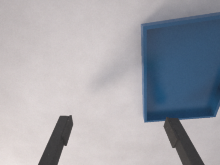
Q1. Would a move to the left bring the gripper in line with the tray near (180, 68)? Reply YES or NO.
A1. NO.

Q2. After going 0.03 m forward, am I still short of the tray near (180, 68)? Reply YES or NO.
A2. NO.

